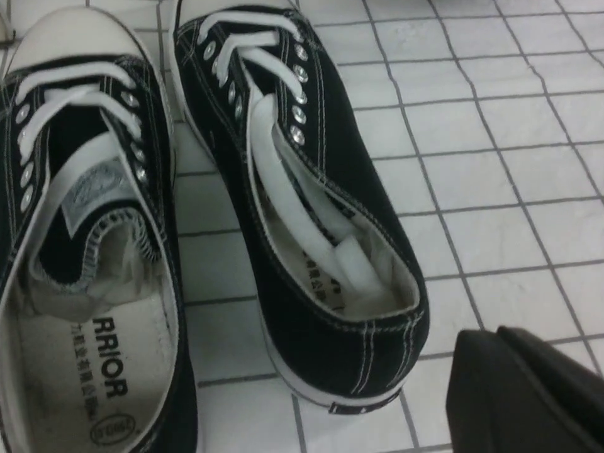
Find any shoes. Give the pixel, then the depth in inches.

(306, 189), 9.2 in

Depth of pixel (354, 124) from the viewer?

10.7 in

